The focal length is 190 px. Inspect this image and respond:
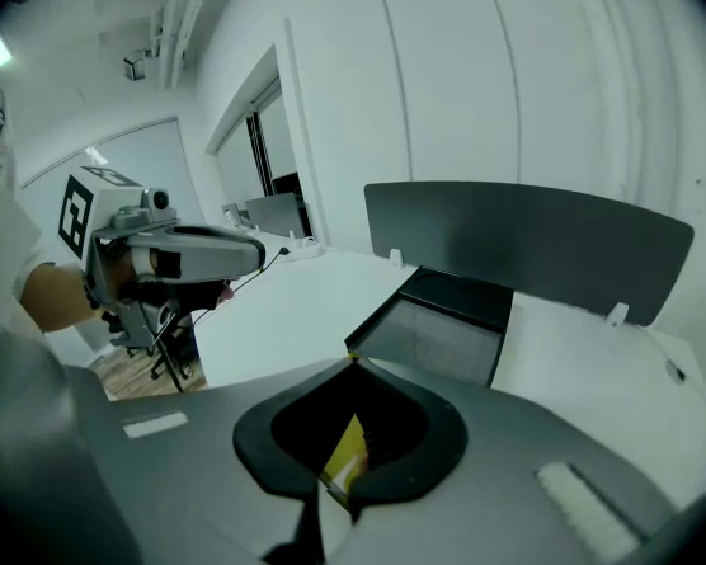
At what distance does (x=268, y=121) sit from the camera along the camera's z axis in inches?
41.31

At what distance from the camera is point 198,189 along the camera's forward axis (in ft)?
6.452

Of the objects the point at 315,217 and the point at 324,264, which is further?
the point at 315,217

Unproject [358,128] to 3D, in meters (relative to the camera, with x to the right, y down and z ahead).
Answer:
(0.018, -0.524, 0.536)

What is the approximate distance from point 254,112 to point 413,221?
5.218 feet

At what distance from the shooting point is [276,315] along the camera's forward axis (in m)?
0.487

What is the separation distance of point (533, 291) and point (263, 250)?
0.528 meters

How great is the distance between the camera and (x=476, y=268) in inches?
16.54

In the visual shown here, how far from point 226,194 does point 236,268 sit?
2.932m

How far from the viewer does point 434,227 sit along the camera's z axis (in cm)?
44.1

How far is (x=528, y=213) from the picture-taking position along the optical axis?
0.276m

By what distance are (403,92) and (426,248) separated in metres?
0.465

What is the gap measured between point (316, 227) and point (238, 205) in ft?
5.856

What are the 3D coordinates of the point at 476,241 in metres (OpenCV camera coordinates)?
(0.284, -0.089, 0.386)

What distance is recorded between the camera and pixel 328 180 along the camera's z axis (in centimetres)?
75.5

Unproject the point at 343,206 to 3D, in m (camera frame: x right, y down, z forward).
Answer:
(-0.041, -0.325, 0.775)

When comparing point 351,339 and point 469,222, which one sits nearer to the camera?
point 351,339

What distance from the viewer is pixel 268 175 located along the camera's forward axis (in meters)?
1.362

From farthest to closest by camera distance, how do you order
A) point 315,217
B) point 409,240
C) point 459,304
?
point 315,217 > point 409,240 > point 459,304

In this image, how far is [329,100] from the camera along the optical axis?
53.4 cm

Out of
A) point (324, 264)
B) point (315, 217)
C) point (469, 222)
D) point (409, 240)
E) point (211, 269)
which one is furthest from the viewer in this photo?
point (315, 217)

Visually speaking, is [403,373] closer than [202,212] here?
Yes

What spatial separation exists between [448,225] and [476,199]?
0.090m
